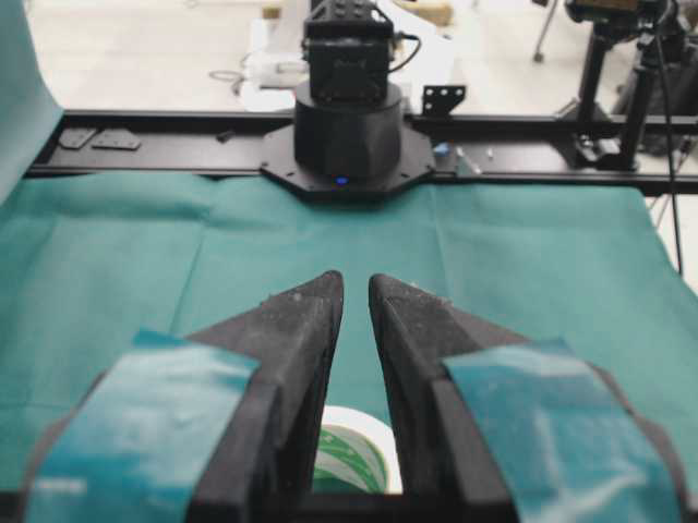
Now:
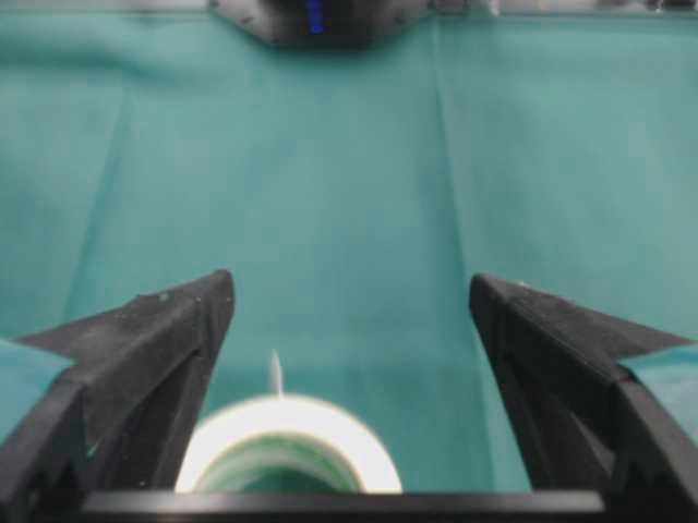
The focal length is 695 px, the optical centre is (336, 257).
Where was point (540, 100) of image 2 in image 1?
[517, 229]
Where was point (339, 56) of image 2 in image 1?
[360, 202]
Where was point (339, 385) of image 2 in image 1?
hidden
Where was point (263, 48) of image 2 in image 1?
[301, 197]
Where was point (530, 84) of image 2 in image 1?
[509, 219]
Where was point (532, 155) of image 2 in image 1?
[513, 263]
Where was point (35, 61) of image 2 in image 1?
[127, 205]
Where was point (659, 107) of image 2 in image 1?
[612, 233]
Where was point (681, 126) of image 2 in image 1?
[630, 245]
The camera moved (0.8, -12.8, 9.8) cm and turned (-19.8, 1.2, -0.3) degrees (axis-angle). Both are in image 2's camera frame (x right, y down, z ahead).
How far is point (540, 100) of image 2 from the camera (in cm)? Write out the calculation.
Same point in image 1: (517, 229)
Lens distortion: small
Without the rotation = (517, 229) rotated by (19.8, -1.2, 0.3) degrees = (516, -23)
Parallax in y = -23 - 100 = -123 px
Pixels from centre = -23 - 257 = -280 px
Depth = (focal length * move down - pixels from centre * move ahead) / parallax = (695 * (-12.8) - (-280) * 9.8) / (-123) = (-8896 - (-2744)) / (-123) = -6152 / (-123) = 50.0 cm
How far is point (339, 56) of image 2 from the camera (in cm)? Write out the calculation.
Same point in image 1: (360, 202)
Lens distortion: small
Without the rotation = (360, 202) rotated by (19.8, -1.2, 0.3) degrees = (348, -57)
Parallax in y = -57 - 56 = -113 px
Pixels from centre = -57 - 257 = -314 px
Depth = (focal length * move down - pixels from centre * move ahead) / parallax = (695 * (-12.8) - (-314) * 9.8) / (-113) = (-8896 - (-3077.2)) / (-113) = -5818.8 / (-113) = 51.5 cm
